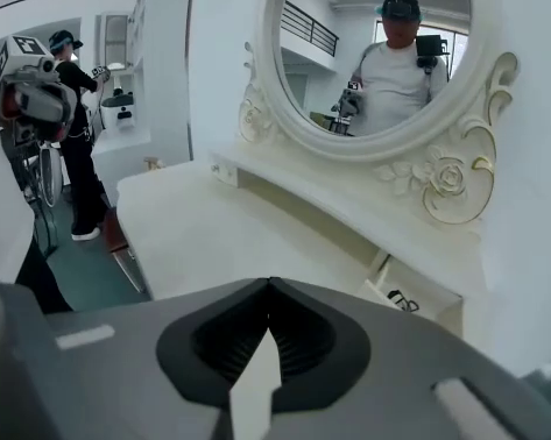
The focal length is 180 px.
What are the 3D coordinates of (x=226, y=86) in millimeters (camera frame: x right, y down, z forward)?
(-206, -553, 595)

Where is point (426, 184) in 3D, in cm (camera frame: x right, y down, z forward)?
(28.3, -5.8, 26.5)

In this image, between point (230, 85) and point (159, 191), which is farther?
point (230, 85)

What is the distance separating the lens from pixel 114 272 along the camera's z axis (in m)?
1.00

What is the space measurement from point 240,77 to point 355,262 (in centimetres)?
68.3

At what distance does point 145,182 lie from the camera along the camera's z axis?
499 millimetres

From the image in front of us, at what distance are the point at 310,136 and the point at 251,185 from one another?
242 mm

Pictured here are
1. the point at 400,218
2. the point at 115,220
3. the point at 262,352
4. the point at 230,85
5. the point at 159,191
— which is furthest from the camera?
the point at 115,220

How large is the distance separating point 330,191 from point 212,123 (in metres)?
0.75

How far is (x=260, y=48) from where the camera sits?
1.164 ft

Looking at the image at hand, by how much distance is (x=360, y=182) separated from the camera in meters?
0.36

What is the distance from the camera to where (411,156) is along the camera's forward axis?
266mm

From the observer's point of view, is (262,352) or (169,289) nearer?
(262,352)

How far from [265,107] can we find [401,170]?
0.40m

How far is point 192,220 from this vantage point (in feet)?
1.29

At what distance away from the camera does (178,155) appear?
108.8 cm

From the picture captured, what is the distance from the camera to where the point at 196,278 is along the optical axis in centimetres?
28.4

